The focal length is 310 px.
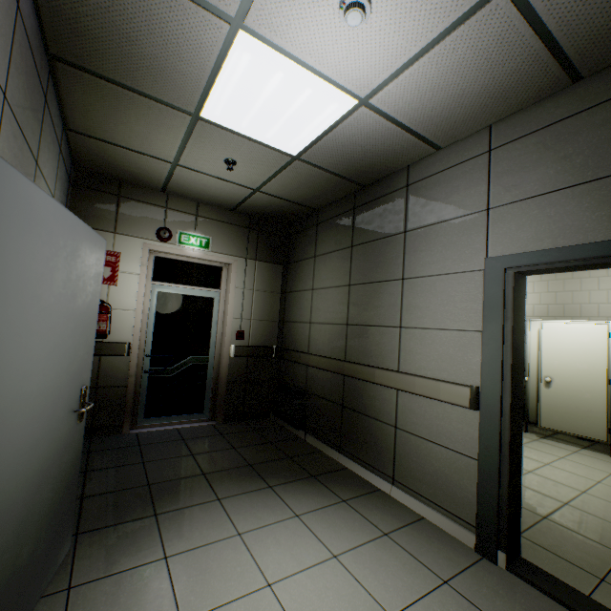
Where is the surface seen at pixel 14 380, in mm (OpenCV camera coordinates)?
(-1156, 298, 1215)

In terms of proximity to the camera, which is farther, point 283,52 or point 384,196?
point 384,196

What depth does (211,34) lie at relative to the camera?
6.13ft

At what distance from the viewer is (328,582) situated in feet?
6.16

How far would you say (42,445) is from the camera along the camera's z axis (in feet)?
4.87

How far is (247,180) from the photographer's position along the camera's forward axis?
3758mm

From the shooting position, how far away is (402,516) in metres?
2.61

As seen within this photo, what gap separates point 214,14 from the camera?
5.74 ft

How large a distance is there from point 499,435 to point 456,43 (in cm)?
256

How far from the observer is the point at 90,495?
259cm

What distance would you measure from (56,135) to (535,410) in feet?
24.3

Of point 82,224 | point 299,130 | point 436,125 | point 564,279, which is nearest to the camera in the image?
point 82,224

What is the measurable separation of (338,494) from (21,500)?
2.39 metres

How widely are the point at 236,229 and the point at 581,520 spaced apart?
5.24 metres

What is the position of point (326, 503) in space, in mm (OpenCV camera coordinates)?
(192, 1768, 2727)

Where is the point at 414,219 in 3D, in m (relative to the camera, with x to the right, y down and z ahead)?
(1.09, -0.86, 3.04)

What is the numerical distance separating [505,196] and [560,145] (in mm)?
417

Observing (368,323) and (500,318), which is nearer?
(500,318)

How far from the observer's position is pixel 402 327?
3.04m

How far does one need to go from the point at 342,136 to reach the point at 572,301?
19.5 feet

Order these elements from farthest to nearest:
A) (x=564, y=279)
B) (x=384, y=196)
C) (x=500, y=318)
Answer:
1. (x=564, y=279)
2. (x=384, y=196)
3. (x=500, y=318)

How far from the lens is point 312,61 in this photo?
200cm

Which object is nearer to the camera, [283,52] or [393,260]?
[283,52]
